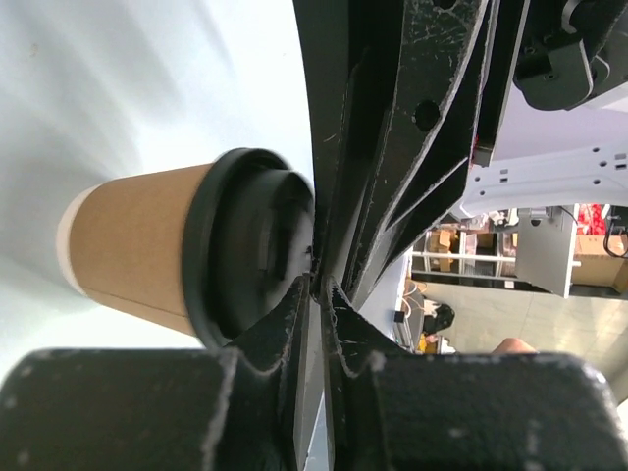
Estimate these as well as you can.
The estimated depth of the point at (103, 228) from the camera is 0.156 meters.
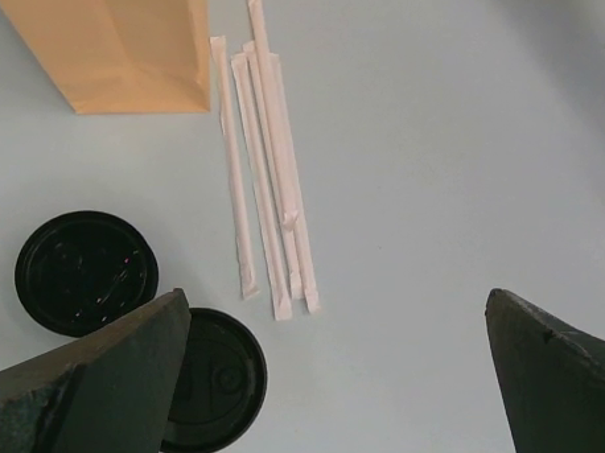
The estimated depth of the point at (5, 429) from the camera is 0.072 meters.
